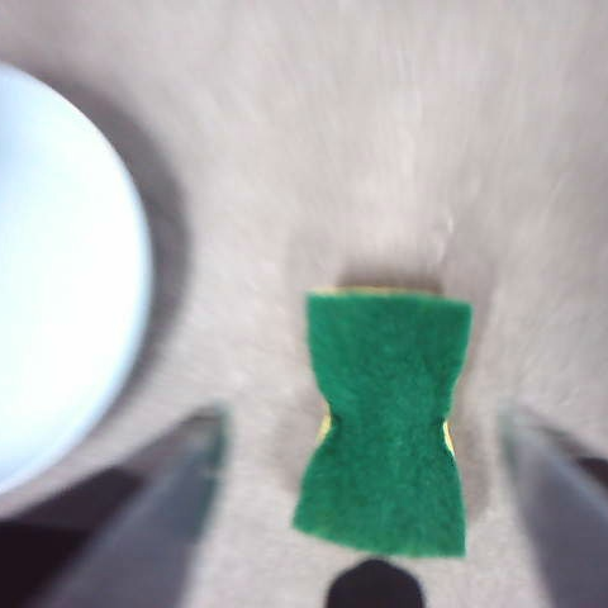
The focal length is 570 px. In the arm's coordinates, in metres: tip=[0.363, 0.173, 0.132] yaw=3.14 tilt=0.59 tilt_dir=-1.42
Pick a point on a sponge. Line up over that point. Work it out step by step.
Sponge: pixel (388, 419)
Going straight down, the gripper lands at: (385, 417)
Gap right in the picture ≈ 0.001 m
Gap up in the picture ≈ -0.001 m
Picture right, in the arm's axes = (cos(yaw), sin(yaw)) = (cos(3.14), sin(3.14)) = (-1.000, 0.002)
Picture up, in the arm's axes = (-sin(yaw), cos(yaw)) = (-0.002, -1.000)
Move = gap right · picture right + gap up · picture up = 0.001 · (-1.000, 0.002) + (-0.001) · (-0.002, -1.000) = (-0.001, 0.001) m
New position = tip + move = (0.363, 0.173) + (-0.001, 0.001) = (0.362, 0.174) m
Distance to move = √((-0.001)² + 0.001²) = 0.001 m
Lined up before moving (within 0.02 m)? 0.001 < 0.02, so yes
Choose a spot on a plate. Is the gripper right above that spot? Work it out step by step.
Plate: pixel (27, 280)
Going straight down, the gripper lands at: (385, 417)
Gap right in the picture ≈ -0.171 m
Gap up in the picture ≈ 0.063 m
Picture right, in the arm's axes = (cos(yaw), sin(yaw)) = (cos(3.14), sin(3.14)) = (-1.000, 0.002)
Picture up, in the arm's axes = (-sin(yaw), cos(yaw)) = (-0.002, -1.000)
Move = gap right · picture right + gap up · picture up = -0.171 · (-1.000, 0.002) + 0.063 · (-0.002, -1.000) = (0.171, -0.063) m
New position = tip + move = (0.363, 0.173) + (0.171, -0.063) = (0.534, 0.110) m
Distance to move = √(0.171² + (-0.063)²) = 0.182 m
Lined up (within 0.02 m)? 0.182 ≥ 0.02, so no
